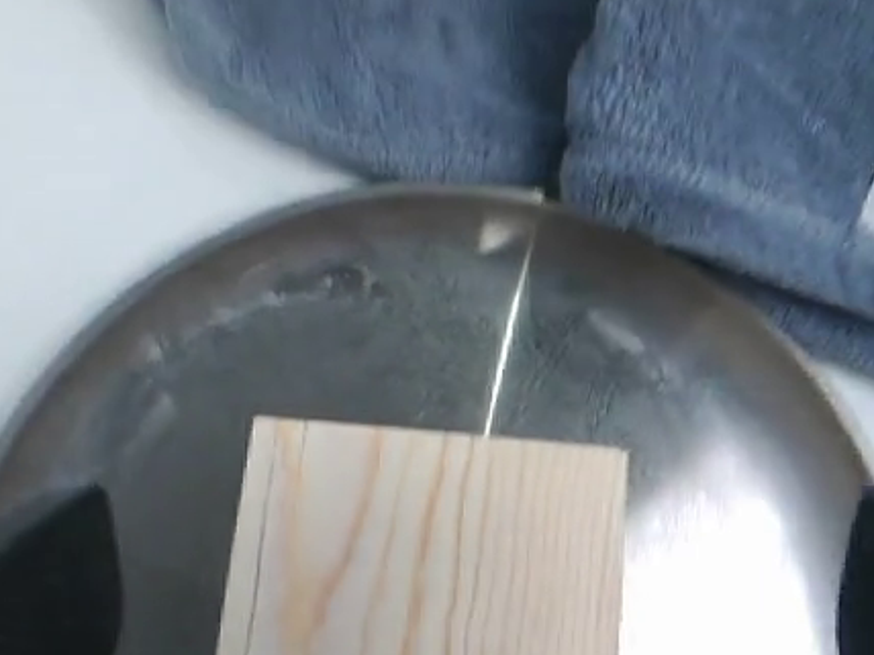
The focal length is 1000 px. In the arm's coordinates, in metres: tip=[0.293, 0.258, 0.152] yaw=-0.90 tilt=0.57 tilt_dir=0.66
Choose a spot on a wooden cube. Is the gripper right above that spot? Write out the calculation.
Wooden cube: pixel (419, 635)
Going straight down, the gripper lands at: (462, 587)
Gap right in the image ~ -0.007 m
Gap up in the image ~ -0.009 m
Image right, in the arm's axes = (cos(yaw), sin(yaw)) = (cos(-0.90), sin(-0.90)) = (0.622, -0.783)
Image up, in the arm's axes = (-sin(yaw), cos(yaw)) = (0.783, 0.622)
Move = gap right * image right + gap up * image up = -0.007 * (0.622, -0.783) + (-0.009) * (0.783, 0.622) = (-0.011, 0.000) m
Target = tip + move = (0.293, 0.258) + (-0.011, 0.000) = (0.282, 0.258) m
Length of the move = sqrt((-0.011)**2 + 0.000**2) = 0.011 m
Lined up (within 0.02 m)? 0.011 < 0.02, so yes
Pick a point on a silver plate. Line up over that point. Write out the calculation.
Silver plate: pixel (307, 319)
Going straight down, the gripper lands at: (462, 587)
Gap right in the image ~ -0.044 m
Gap up in the image ~ 0.070 m
Image right, in the arm's axes = (cos(yaw), sin(yaw)) = (cos(-0.90), sin(-0.90)) = (0.622, -0.783)
Image up, in the arm's axes = (-sin(yaw), cos(yaw)) = (0.783, 0.622)
Move = gap right * image right + gap up * image up = -0.044 * (0.622, -0.783) + 0.070 * (0.783, 0.622) = (0.027, 0.078) m
Target = tip + move = (0.293, 0.258) + (0.027, 0.078) = (0.320, 0.336) m
Length of the move = sqrt(0.027**2 + 0.078**2) = 0.083 m
Lined up already (within 0.02 m)? 0.083 >= 0.02, so no
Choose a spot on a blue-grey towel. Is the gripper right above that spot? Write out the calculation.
Blue-grey towel: pixel (736, 125)
Going straight down, the gripper lands at: (462, 587)
Gap right in the image ~ 0.067 m
Gap up in the image ~ 0.112 m
Image right, in the arm's axes = (cos(yaw), sin(yaw)) = (cos(-0.90), sin(-0.90)) = (0.622, -0.783)
Image up, in the arm's axes = (-sin(yaw), cos(yaw)) = (0.783, 0.622)
Move = gap right * image right + gap up * image up = 0.067 * (0.622, -0.783) + 0.112 * (0.783, 0.622) = (0.129, 0.017) m
Target = tip + move = (0.293, 0.258) + (0.129, 0.017) = (0.422, 0.275) m
Length of the move = sqrt(0.129**2 + 0.017**2) = 0.130 m
Lined up (within 0.02 m)? 0.130 >= 0.02, so no
